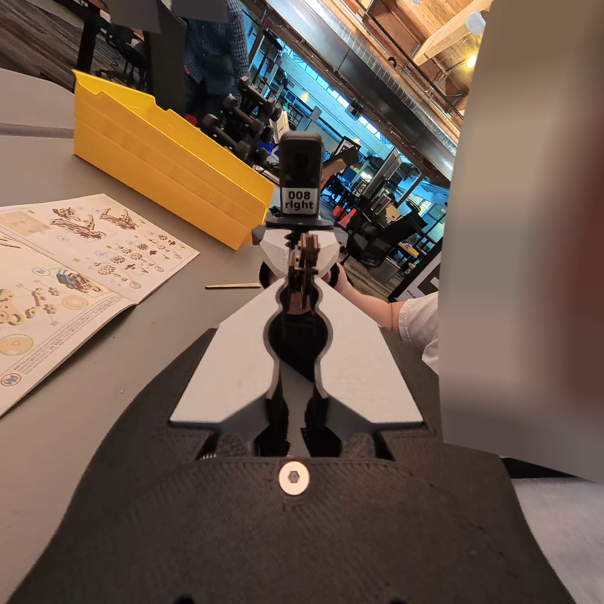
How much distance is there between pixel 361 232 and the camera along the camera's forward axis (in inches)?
106.72

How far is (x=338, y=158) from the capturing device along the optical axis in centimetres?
114.0

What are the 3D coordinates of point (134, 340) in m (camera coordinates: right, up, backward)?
(-0.143, -0.033, -0.217)

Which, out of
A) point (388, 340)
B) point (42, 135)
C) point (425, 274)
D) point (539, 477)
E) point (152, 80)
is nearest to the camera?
point (388, 340)

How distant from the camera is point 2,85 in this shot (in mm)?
393

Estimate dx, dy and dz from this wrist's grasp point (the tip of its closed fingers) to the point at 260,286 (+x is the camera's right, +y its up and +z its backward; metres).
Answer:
(-0.066, 0.012, -0.260)

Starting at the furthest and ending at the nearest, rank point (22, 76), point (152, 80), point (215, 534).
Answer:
point (152, 80) > point (22, 76) > point (215, 534)

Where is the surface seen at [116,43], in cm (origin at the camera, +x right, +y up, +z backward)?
(-211.7, 295.4, -289.3)

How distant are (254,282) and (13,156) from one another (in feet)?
1.030

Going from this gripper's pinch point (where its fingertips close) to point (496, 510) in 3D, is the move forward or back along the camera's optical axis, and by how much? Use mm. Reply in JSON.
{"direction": "back", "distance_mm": 104}

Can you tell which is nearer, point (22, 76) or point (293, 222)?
point (293, 222)

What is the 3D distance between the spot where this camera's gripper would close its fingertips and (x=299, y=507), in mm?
118

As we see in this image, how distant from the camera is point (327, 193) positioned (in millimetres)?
4863

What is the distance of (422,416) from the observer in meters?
0.065

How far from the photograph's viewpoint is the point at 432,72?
4.875 metres

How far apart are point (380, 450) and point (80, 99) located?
0.505 m

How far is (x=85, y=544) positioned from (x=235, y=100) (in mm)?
1172

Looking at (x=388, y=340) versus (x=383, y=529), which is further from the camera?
(x=388, y=340)

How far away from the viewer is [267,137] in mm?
1056

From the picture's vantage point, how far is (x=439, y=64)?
473.0cm

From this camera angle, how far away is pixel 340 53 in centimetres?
481.5

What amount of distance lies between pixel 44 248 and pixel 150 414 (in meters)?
0.260

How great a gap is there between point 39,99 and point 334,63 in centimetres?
630.1

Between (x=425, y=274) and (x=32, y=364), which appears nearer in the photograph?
(x=32, y=364)

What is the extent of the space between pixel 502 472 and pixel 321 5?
644.4cm

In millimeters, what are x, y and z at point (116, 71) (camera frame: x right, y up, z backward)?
(-2444, 3028, -3335)

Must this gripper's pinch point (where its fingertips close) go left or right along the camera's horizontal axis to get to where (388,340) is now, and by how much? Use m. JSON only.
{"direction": "right", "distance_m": 0.031}
